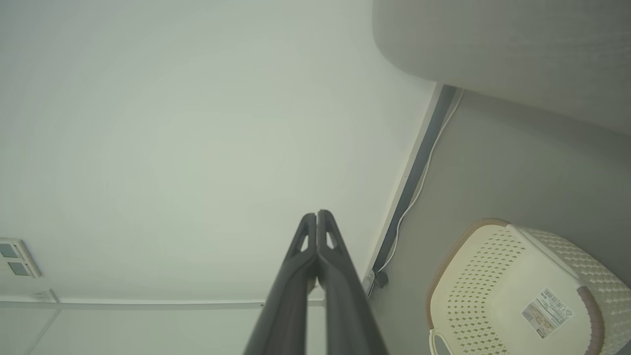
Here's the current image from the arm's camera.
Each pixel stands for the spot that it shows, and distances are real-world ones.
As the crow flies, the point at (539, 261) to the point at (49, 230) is 1.32 m.
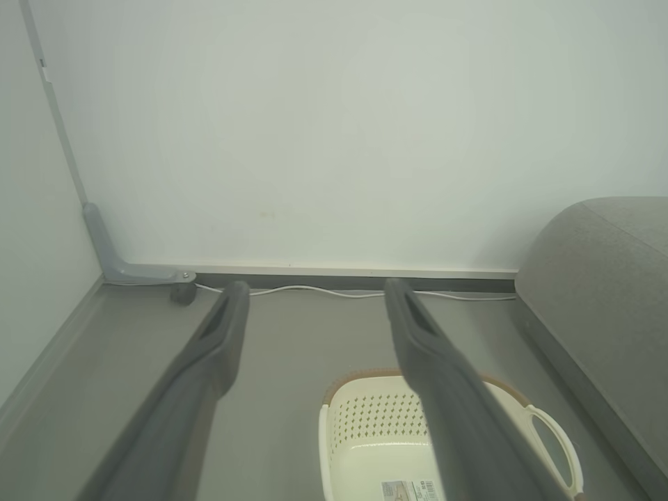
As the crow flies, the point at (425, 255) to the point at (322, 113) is 0.44 m.
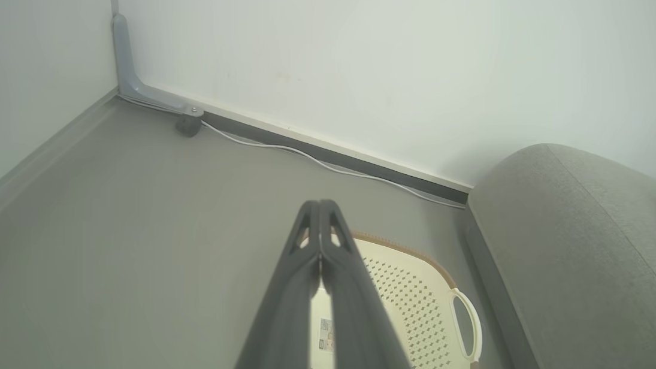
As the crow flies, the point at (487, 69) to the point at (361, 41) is 0.32 m.
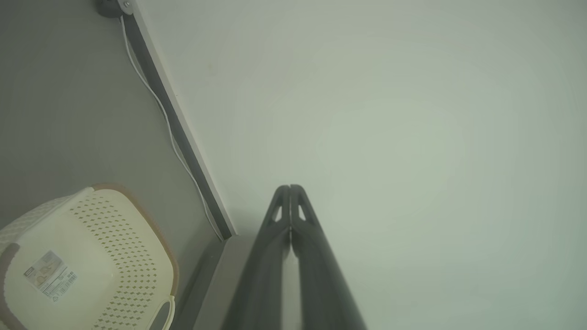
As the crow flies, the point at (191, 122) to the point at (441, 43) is 0.79 m.
